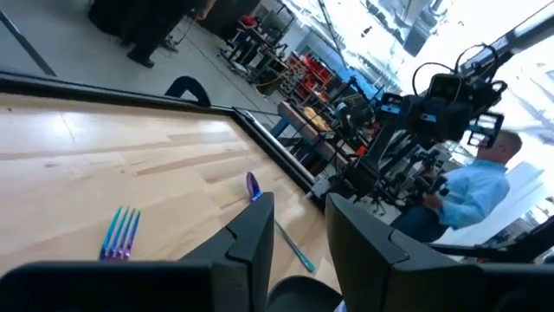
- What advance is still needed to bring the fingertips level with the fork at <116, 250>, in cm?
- In the gripper's forward direction, the gap from the tips to the fork at <116, 250> measures 11.3 centimeters.
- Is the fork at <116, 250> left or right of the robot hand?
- Compared with the jaws, the fork at <116, 250> is off to the left.
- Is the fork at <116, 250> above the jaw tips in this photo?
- No.
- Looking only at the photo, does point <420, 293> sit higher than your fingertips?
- No.
